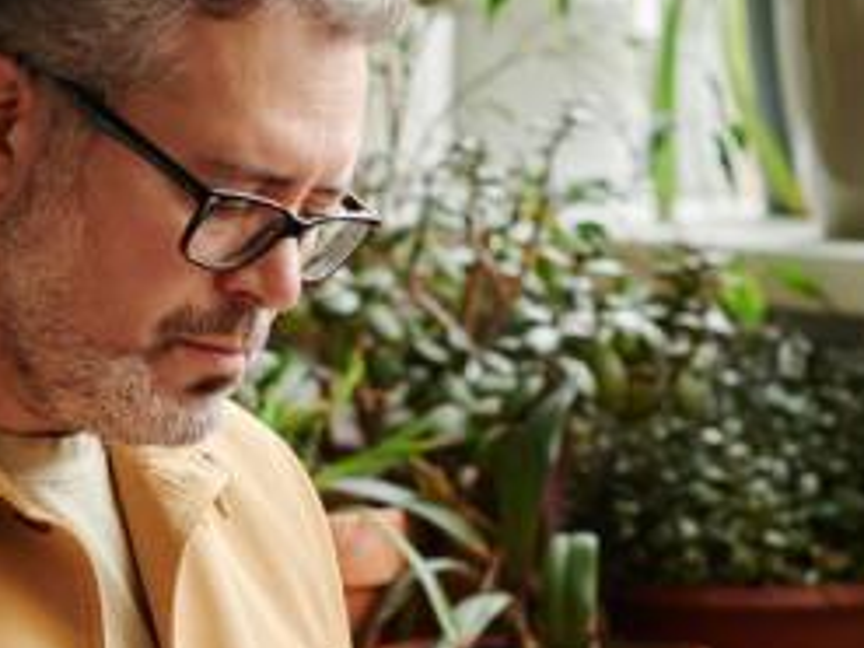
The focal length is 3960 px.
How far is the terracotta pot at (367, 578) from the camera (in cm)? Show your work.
Edges: (334, 509), (358, 633)
Actual size ~ 10.5 cm
Size in pixels = sqrt((358 - 334)**2 + (633 - 509)**2) = 126 px
Depth = focal length * actual size / size in pixels = 3960 * 10.5 / 126 = 330.0 cm
